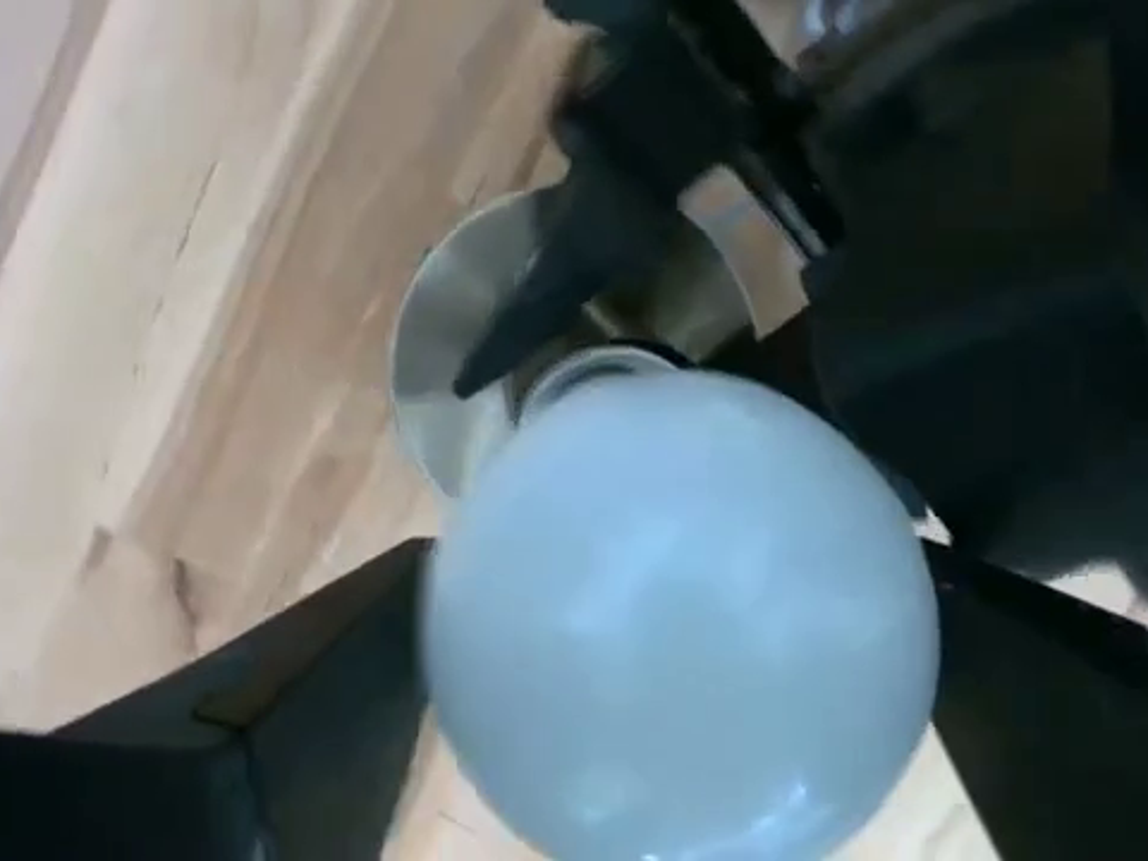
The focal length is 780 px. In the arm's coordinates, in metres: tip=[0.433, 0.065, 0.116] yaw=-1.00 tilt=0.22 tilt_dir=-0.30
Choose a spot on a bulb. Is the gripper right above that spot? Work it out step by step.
Bulb: at (678, 611)
Going straight down, the gripper lands at: (673, 567)
Gap right in the image ≈ -0.008 m
Gap up in the image ≈ 0.008 m (measured parallel to the ground, though from here the point appears below the landing spot)
Image right, in the arm's axes = (cos(yaw), sin(yaw)) = (cos(-1.00), sin(-1.00)) = (0.540, -0.841)
Image up, in the arm's axes = (-sin(yaw), cos(yaw)) = (0.841, 0.540)
Move = gap right × image right + gap up × image up = -0.008 × (0.540, -0.841) + 0.008 × (0.841, 0.540) = (0.002, 0.011) m
Target = tip + move = (0.433, 0.065) + (0.002, 0.011) = (0.435, 0.076) m
Length of the move = √(0.002² + 0.011²) = 0.011 m
Lined up (within 0.02 m)? 0.011 < 0.02, so yes
